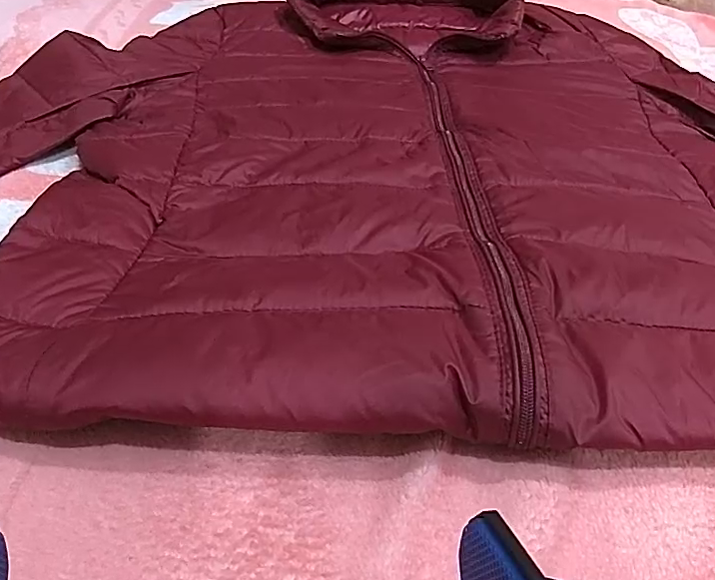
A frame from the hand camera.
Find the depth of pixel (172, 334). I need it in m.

The depth is 0.231 m.

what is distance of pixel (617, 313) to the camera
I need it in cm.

The camera is 25.4 cm from pixel (617, 313).

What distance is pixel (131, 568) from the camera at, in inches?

It's 7.3 in away.

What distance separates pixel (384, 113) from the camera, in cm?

Approximately 43.6 cm.

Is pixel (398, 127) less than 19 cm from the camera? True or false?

false

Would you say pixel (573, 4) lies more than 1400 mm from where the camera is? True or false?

false

